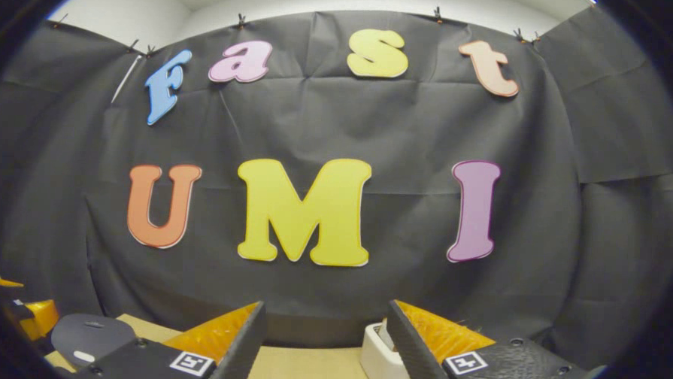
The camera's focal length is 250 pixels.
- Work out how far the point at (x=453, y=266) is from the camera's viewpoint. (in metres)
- roughly 0.61 metres
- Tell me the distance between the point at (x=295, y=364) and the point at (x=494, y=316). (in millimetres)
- roughly 669 millimetres
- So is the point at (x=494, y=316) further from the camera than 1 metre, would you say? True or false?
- false
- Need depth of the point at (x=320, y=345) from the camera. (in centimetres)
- roughly 61 centimetres
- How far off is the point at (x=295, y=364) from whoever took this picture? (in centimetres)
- roughly 52 centimetres
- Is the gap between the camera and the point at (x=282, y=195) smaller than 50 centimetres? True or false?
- false
